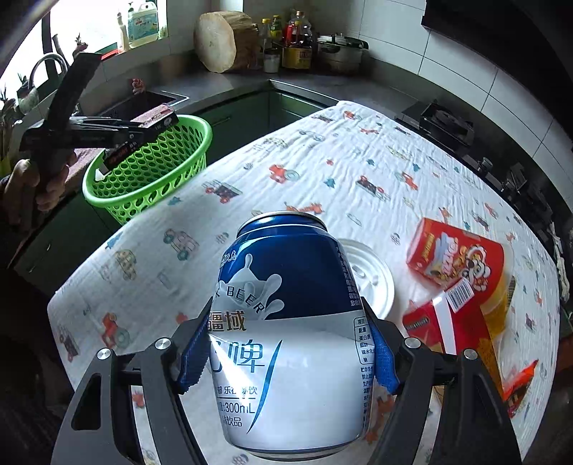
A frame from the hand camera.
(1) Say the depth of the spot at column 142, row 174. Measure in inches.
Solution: 17.1 inches
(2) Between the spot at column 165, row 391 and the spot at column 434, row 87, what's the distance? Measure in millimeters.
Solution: 1138 millimeters
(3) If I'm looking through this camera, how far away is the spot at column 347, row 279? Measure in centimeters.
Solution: 9.5 centimeters
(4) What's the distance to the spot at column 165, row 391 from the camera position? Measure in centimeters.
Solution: 4.8 centimeters
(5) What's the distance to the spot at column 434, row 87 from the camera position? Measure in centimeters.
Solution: 60.7 centimeters
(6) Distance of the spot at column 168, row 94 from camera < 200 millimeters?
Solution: no
